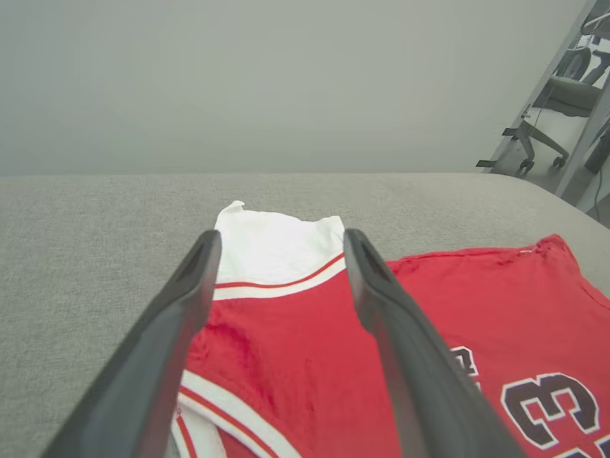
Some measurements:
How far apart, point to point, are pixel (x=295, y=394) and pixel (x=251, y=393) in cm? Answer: 2.7
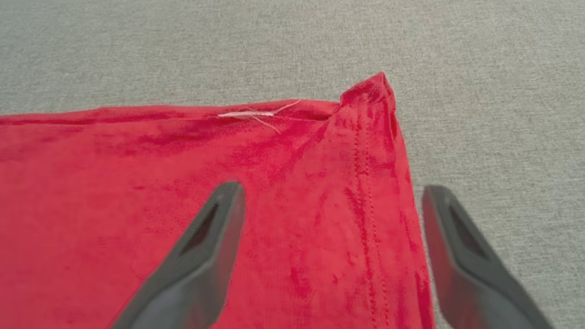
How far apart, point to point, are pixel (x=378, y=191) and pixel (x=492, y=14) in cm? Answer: 17.3
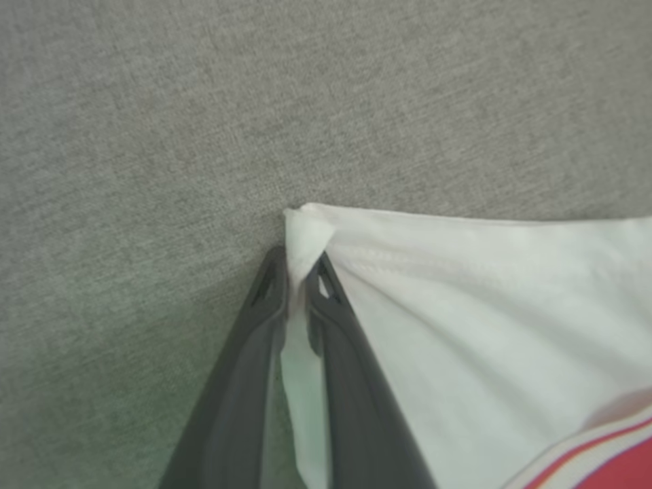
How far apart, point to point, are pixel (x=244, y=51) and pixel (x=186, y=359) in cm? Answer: 8.7
